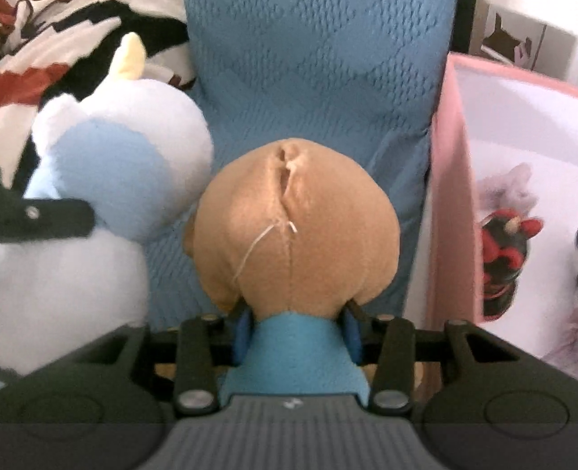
distance camera the spot at pixel (286, 176)
(Unit: centimeters) Leave out the unit.

11.7

What's the distance to the spot at pixel (239, 19) from the camera position, in centimeters? Leave out the unit.

35.7

How far back from the lens is the spot at pixel (566, 172), in centimeters? Leave out the unit.

34.1

Let me know whether the spot at pixel (416, 46) is farther from the camera than 60 cm.

nope

